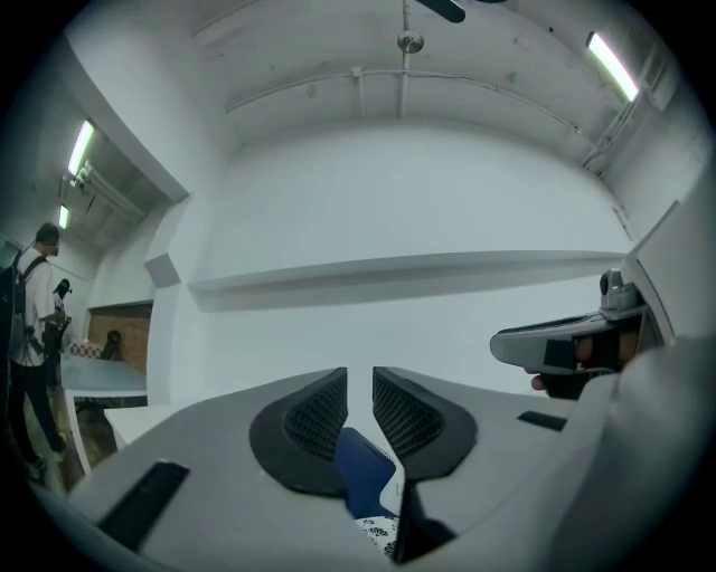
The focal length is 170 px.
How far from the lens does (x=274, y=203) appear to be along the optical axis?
865 millimetres

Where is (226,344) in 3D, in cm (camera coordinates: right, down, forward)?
(-74.8, 33.1, 77.9)

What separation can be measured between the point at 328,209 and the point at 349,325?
0.59 m

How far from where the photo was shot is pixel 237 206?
905 mm

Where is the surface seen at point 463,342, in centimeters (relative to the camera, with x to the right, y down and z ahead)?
(49.9, 27.1, 71.1)

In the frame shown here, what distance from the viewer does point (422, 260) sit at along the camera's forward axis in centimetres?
75.2

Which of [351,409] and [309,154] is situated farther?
[309,154]

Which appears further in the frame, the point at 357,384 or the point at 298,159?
the point at 298,159

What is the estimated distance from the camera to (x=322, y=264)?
2.360 feet

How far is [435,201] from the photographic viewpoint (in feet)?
2.52

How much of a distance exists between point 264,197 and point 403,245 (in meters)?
0.88

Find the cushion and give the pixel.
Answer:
[378,539]

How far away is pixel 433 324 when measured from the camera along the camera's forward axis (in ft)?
2.47

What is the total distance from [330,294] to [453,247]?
62.3 centimetres

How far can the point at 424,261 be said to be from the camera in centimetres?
76.0

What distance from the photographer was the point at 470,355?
68.7 cm

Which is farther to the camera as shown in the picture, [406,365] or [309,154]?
[309,154]

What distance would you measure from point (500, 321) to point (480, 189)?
74.5cm
